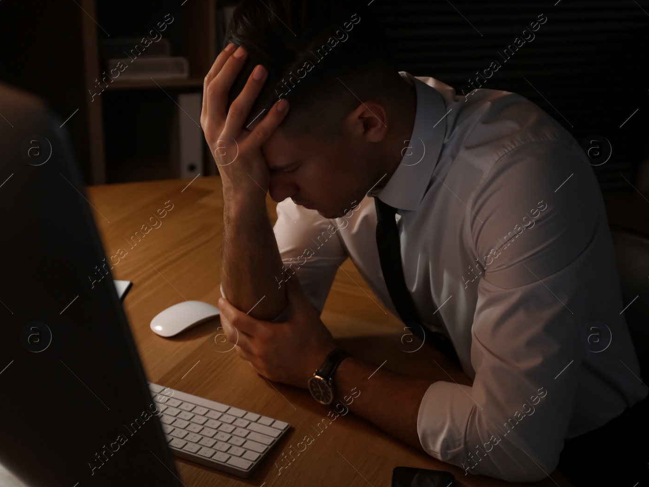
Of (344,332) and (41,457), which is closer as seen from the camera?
(41,457)

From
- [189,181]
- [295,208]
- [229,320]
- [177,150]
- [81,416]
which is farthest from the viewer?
[177,150]

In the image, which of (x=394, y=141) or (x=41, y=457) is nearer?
(x=41, y=457)

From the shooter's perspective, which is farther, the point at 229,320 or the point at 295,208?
the point at 295,208

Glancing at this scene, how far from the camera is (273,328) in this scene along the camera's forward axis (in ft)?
3.38

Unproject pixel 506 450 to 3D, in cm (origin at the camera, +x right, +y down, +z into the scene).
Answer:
(25, 29, 80)

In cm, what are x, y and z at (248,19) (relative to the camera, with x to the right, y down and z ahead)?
(-13, -39, 101)

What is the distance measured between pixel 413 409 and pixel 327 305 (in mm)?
423

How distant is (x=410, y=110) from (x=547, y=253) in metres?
0.40

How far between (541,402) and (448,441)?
15 centimetres

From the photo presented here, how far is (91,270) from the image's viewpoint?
31cm

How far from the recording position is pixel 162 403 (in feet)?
2.99

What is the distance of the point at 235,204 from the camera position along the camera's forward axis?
44.5 inches

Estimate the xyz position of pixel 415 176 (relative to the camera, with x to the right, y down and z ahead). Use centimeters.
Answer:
(17, -13, 111)

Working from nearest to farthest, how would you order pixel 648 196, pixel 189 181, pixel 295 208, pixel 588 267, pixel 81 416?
pixel 81 416 < pixel 588 267 < pixel 295 208 < pixel 189 181 < pixel 648 196

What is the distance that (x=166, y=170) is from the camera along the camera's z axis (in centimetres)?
258

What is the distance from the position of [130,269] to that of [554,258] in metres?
0.90

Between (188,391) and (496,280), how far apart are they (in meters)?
0.53

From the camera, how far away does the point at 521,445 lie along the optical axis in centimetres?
82

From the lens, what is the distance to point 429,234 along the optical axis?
1.12 metres

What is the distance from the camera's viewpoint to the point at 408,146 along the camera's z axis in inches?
44.1

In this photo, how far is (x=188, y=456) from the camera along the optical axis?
808 mm

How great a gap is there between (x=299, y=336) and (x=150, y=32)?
2.10 m
